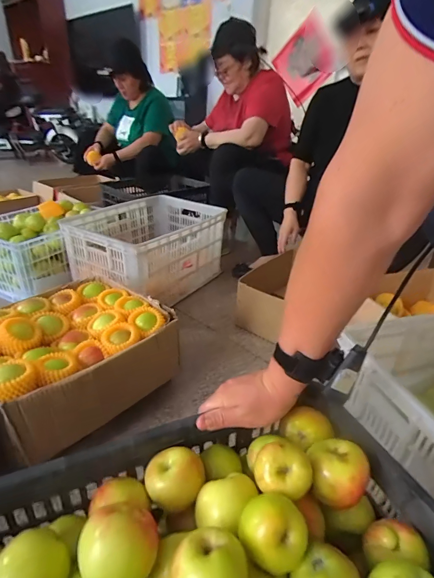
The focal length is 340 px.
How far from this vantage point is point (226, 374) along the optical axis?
88.3cm

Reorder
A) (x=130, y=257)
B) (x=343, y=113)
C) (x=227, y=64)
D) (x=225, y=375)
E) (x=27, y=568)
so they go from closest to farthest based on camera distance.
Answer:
1. (x=27, y=568)
2. (x=225, y=375)
3. (x=130, y=257)
4. (x=343, y=113)
5. (x=227, y=64)

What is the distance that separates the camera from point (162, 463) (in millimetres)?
382

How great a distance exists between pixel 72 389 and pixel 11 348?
17.6 centimetres

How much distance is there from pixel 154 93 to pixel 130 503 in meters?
2.107

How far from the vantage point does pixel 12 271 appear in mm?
1093

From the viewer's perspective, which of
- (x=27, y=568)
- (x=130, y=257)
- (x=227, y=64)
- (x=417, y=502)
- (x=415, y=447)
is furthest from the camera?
(x=227, y=64)

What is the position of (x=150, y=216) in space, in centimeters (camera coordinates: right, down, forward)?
(-28.2, -30.6, 142.4)

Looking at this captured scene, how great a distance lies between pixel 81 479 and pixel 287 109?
1553 millimetres

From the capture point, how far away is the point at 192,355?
94.2 cm

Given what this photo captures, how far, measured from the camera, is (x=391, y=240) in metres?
0.300

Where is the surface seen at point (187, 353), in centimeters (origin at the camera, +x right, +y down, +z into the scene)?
(-8.3, 18.2, 94.6)

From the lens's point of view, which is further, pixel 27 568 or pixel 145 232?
pixel 145 232

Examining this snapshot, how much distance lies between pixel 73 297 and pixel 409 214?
0.758 meters

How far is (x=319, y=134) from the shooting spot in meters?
1.277

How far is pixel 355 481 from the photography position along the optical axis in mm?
350

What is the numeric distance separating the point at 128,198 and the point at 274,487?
156.5 cm

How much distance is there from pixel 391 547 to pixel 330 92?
133.4cm

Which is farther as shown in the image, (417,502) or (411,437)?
(411,437)

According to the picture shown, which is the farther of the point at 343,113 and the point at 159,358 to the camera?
the point at 343,113

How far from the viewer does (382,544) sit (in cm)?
33.5

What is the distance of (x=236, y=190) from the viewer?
1370 millimetres

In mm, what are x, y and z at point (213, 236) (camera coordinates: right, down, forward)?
(-12, -195, 1248)
